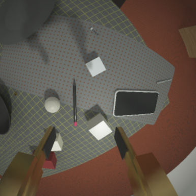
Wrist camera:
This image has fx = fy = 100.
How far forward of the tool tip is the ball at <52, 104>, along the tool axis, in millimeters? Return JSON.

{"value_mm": 102}

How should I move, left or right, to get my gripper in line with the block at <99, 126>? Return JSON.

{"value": "right"}

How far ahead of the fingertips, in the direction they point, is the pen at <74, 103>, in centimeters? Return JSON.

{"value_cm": 13.4}

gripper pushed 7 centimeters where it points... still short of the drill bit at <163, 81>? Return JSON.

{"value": true}

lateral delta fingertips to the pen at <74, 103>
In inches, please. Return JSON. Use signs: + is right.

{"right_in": -1.1}

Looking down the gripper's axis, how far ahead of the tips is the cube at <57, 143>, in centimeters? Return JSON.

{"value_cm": 10.0}

